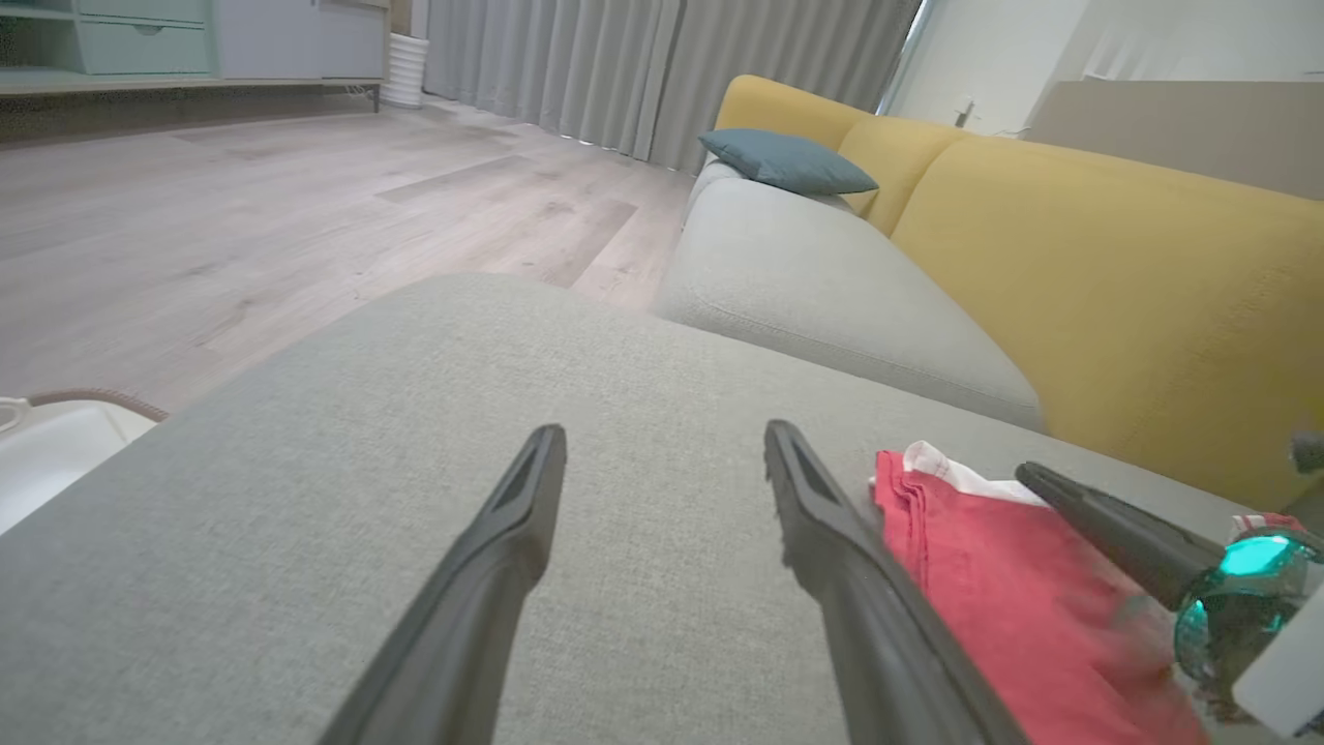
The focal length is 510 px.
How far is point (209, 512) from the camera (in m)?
0.210
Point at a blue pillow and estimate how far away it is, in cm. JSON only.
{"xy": [786, 160], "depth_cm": 159.8}
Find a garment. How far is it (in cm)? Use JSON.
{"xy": [992, 580], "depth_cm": 21.6}
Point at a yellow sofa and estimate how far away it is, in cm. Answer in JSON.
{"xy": [1087, 259], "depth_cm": 75.2}
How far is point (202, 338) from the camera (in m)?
0.829
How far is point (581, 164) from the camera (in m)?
2.859
